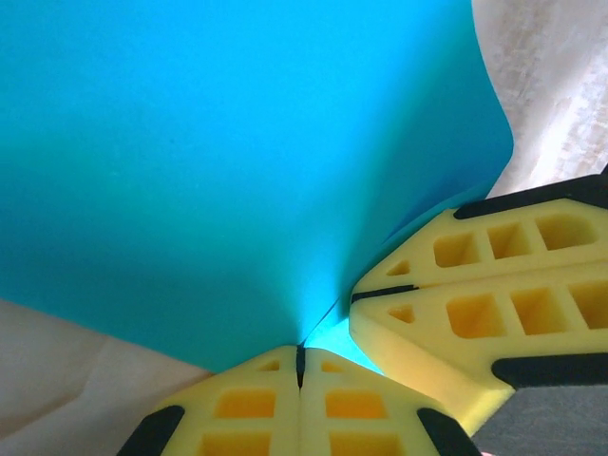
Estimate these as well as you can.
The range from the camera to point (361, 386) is 72 millimeters.
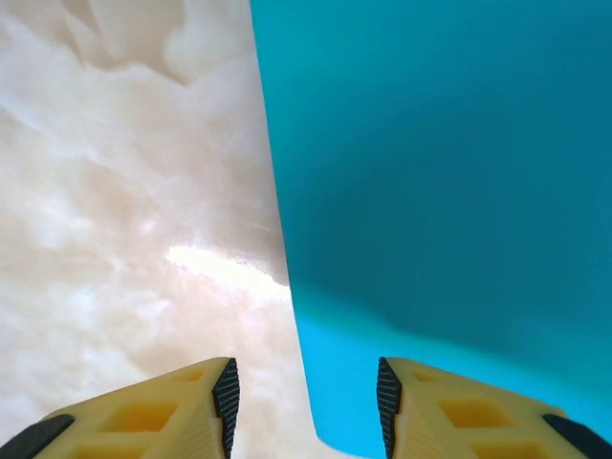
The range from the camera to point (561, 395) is 112 millimeters.
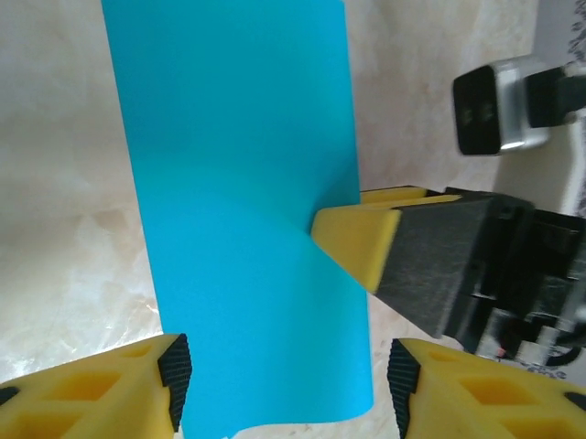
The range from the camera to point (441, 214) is 137 millimeters.
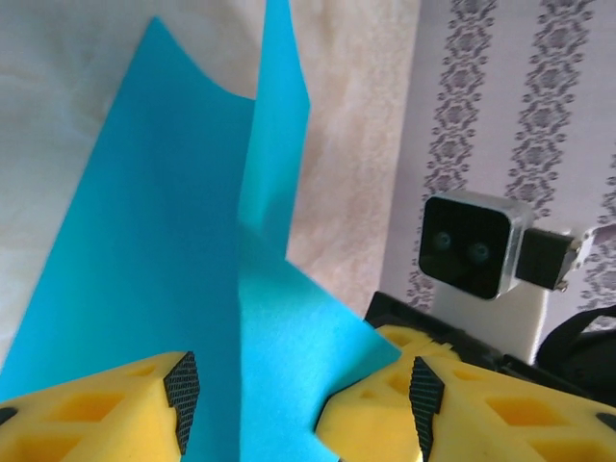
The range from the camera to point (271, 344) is 107 millimeters.
